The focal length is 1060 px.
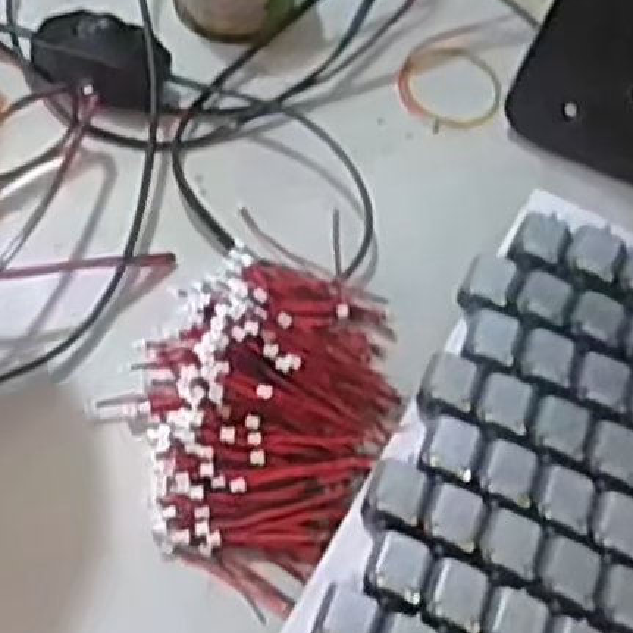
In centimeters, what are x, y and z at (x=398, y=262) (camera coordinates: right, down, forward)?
(3.3, -2.3, 45.3)

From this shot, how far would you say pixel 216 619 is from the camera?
1.254 feet

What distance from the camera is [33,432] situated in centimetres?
40.0

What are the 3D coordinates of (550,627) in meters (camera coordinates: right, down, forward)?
(0.072, 0.097, 0.363)

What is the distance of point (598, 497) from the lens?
0.385 m

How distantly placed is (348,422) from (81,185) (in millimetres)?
151

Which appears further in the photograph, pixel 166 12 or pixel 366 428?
pixel 166 12

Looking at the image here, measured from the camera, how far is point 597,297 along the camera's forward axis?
419 mm

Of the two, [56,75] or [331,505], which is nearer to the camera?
[331,505]

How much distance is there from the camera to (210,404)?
38.9 centimetres

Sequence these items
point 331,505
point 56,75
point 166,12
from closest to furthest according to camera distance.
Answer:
1. point 331,505
2. point 56,75
3. point 166,12

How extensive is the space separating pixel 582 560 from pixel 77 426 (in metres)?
0.182

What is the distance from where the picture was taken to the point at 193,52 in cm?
48.0

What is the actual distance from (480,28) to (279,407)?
221 mm

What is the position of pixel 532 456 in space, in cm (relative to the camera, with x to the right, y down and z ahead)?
(7.2, 4.7, 38.7)

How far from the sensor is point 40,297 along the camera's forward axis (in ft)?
1.376

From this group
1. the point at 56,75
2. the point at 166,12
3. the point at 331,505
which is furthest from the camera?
the point at 166,12

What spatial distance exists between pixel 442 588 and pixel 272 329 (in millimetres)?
104

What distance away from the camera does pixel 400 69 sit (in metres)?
0.489

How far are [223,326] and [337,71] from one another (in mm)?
143

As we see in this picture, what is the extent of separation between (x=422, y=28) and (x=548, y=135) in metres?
0.080

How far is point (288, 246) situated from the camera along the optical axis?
0.441 m
